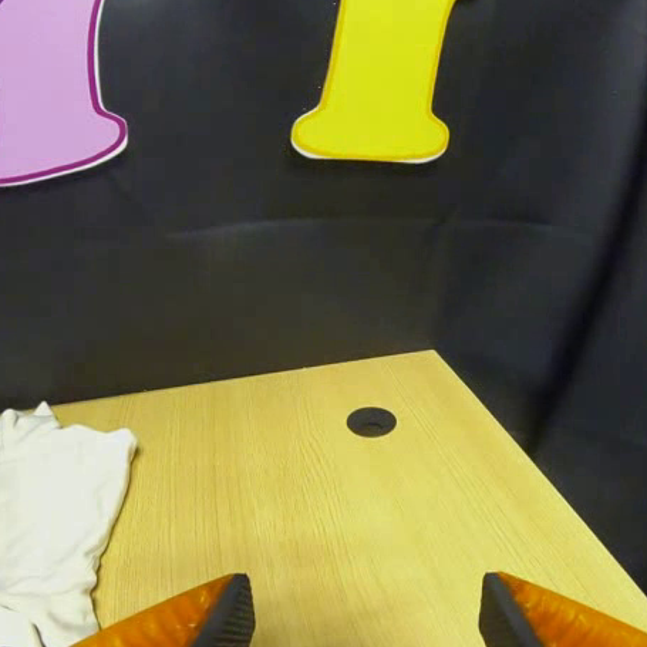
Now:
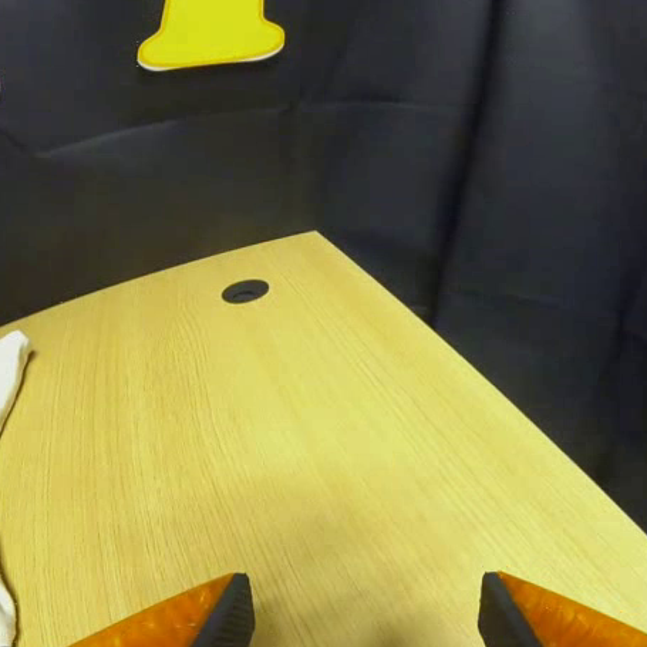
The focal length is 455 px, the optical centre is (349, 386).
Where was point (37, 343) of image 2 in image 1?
[143, 439]
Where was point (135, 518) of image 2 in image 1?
out of view
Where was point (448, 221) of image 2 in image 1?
[568, 352]
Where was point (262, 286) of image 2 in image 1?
[388, 418]
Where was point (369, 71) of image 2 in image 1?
[520, 189]
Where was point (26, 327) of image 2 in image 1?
[129, 417]
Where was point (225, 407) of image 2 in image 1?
[367, 566]
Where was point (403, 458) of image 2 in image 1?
hidden
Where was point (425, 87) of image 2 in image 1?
[570, 211]
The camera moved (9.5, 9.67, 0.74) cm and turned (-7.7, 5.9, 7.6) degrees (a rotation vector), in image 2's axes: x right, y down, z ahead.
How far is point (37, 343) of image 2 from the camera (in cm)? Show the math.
Same point in image 1: (143, 439)
Lens distortion: too large to triangulate
Estimated depth ≈ 45.8 cm
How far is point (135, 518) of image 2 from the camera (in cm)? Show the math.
Same point in image 1: out of view, so can't triangulate
Estimated depth ≈ 26.9 cm
